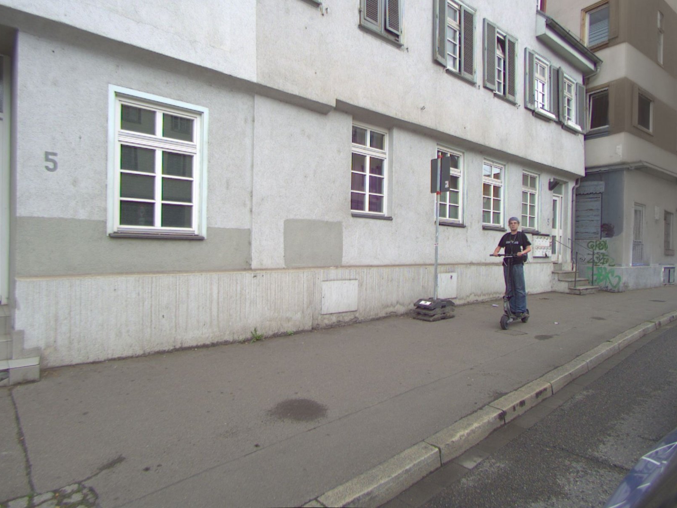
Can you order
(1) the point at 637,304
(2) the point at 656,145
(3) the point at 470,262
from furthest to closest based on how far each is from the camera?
(2) the point at 656,145 > (1) the point at 637,304 > (3) the point at 470,262

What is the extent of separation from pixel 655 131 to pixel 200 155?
1589 centimetres

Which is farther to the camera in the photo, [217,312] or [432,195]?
[432,195]

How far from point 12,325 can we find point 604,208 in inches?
621

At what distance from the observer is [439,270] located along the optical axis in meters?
8.93

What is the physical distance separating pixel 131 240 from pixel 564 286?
12.1 meters

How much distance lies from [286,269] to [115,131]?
111 inches

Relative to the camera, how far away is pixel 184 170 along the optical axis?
5.41 meters

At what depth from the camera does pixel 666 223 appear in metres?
15.4

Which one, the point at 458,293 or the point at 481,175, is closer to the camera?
the point at 458,293

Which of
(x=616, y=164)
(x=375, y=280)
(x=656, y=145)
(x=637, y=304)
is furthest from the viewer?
(x=656, y=145)

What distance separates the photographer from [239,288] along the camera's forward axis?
5703 millimetres

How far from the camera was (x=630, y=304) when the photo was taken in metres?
10.6

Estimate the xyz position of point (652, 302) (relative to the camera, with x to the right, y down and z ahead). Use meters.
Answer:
(7.71, 1.15, 10.78)

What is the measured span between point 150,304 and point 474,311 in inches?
248

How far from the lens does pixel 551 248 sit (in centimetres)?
1272

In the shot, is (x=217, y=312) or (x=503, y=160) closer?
(x=217, y=312)

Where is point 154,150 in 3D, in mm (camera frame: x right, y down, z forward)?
(-2304, -1244, 5123)

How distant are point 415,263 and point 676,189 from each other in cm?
1301

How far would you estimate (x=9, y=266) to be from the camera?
443 cm

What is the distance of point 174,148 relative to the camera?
5.30 m

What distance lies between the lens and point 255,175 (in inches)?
236

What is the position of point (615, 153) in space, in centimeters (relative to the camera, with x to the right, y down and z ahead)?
(882, -308, 1384)
